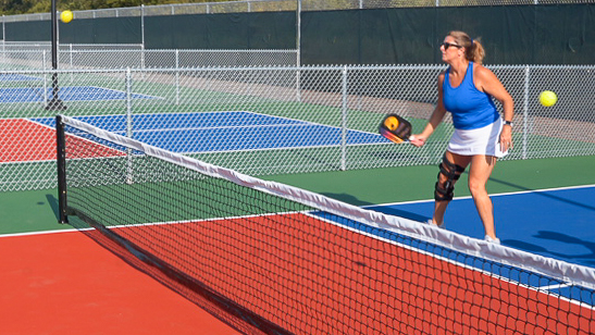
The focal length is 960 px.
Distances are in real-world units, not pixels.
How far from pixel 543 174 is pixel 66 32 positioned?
33522mm

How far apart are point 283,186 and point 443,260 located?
175 centimetres

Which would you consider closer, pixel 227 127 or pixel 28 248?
pixel 28 248

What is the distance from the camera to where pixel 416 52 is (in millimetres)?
23443

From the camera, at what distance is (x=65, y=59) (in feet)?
111

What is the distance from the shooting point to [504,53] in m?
21.4

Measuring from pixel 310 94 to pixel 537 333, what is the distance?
66.5ft

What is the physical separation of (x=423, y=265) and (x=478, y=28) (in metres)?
14.6

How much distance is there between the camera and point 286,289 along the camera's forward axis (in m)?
7.47

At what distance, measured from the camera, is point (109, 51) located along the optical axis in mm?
34303

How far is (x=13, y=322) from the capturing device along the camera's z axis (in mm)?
6670

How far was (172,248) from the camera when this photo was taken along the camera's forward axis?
8.97m

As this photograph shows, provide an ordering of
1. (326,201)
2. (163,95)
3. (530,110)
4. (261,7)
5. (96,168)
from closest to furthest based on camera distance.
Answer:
(326,201) → (96,168) → (530,110) → (163,95) → (261,7)

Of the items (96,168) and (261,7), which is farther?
(261,7)

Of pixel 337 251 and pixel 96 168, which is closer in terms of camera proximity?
pixel 337 251

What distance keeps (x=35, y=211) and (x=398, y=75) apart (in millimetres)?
14947

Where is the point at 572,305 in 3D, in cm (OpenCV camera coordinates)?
(203, 102, 719)

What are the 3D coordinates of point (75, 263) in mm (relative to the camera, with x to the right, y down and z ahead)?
(-1964, 851, 8355)

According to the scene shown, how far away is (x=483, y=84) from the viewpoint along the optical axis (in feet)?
26.4

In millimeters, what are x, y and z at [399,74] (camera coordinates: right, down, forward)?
(2569, -2346, 24465)

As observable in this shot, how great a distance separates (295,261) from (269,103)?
17.1m

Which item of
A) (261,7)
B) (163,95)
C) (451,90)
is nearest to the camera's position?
(451,90)

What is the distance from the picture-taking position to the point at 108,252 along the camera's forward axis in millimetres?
8798
